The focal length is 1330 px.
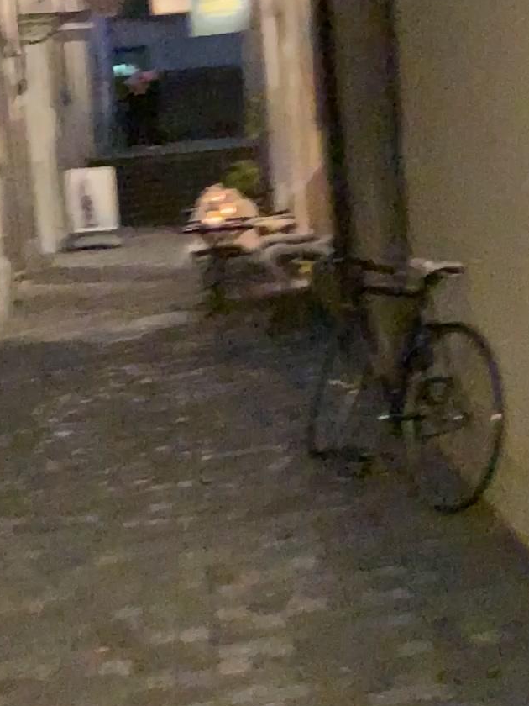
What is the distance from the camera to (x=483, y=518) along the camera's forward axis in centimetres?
447

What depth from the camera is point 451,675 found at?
3.28m

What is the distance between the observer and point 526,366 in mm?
3964

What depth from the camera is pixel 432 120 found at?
16.0 feet

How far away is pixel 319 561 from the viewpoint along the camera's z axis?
4.25 meters

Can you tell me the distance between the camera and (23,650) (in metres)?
3.64

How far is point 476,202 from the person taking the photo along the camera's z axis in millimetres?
4421
